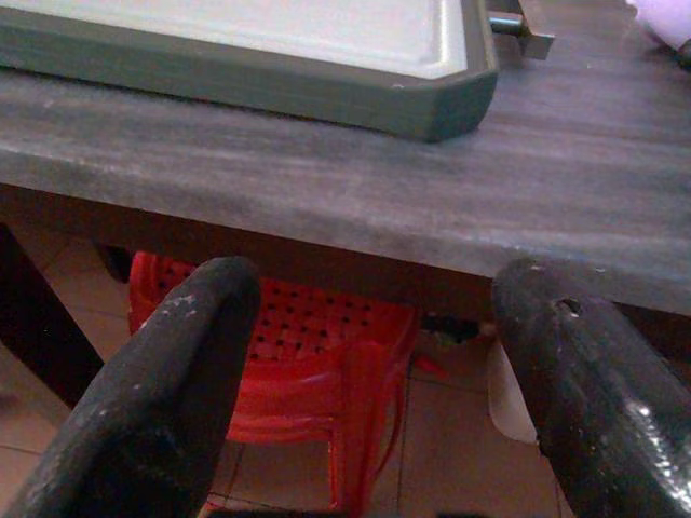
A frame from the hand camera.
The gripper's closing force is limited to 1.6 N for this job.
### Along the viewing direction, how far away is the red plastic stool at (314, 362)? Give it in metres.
Measured from the camera, the red plastic stool at (314, 362) is 0.378 m away.

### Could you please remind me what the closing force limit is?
1.6 N

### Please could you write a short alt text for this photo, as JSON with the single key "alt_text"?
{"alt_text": "Two dark gripper fingers in front of a grey table edge, with red plastic furniture on the tiled floor below."}

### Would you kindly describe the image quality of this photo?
The photo is somewhat soft and grainy, with dim areas toward the bottom.

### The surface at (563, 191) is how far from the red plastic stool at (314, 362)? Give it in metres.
The straight-line distance between the red plastic stool at (314, 362) and the surface at (563, 191) is 0.272 m.

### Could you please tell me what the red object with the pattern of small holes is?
A plastic stool or chair

